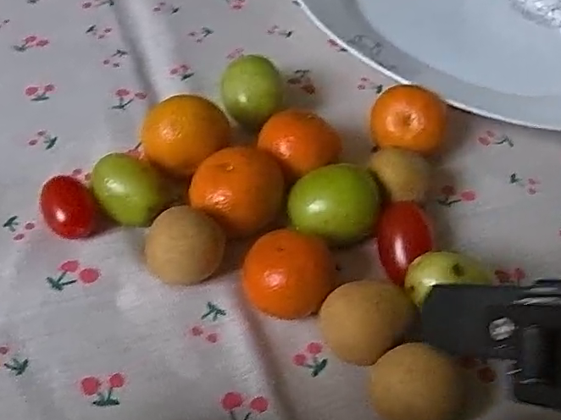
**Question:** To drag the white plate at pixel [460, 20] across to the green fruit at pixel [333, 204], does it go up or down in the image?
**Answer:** down

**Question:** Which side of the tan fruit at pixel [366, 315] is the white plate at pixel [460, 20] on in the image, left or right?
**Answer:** right

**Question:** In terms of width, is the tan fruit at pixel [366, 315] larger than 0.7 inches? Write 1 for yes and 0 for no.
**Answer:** 1

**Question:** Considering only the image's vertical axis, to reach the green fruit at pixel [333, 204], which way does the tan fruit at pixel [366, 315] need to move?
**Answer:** up

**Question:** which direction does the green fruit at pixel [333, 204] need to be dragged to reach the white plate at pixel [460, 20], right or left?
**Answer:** right

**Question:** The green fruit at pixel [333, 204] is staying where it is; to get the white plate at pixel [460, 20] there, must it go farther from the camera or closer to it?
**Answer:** closer

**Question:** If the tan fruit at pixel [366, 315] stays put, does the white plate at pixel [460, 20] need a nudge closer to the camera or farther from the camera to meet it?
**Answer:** closer

